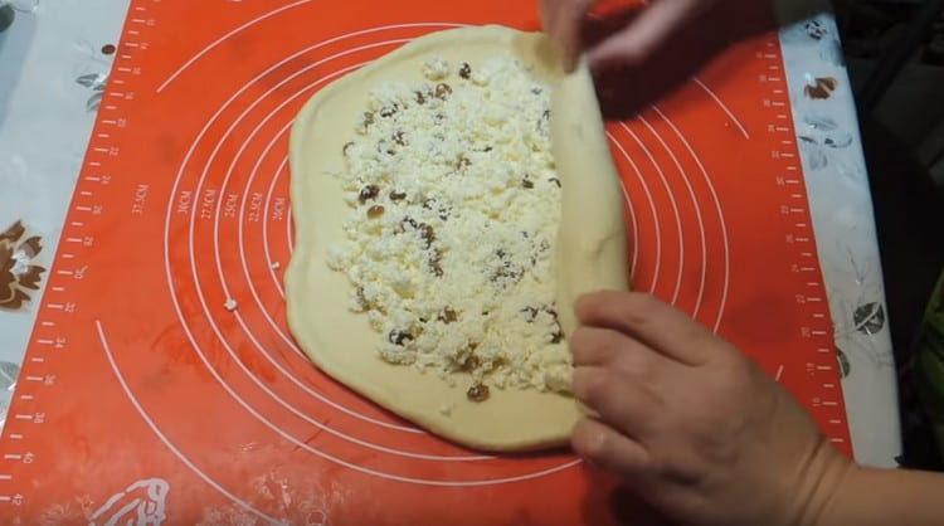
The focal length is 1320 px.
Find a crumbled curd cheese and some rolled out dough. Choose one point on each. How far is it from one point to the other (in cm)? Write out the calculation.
Crumbled curd cheese: at (458, 224), depth ≈ 71.2 cm
Rolled out dough: at (327, 215), depth ≈ 72.7 cm
Gap in the image plane ≈ 7.2 cm
Depth gap = 72.7 − 71.2 = 1.5 cm
Straight-line distance = √(gap in the image plane² + depth gap²) = √(7.2² + 1.5²) = 7.4 cm
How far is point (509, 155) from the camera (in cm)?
73.5
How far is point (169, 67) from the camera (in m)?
0.79
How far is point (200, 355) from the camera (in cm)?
70.0
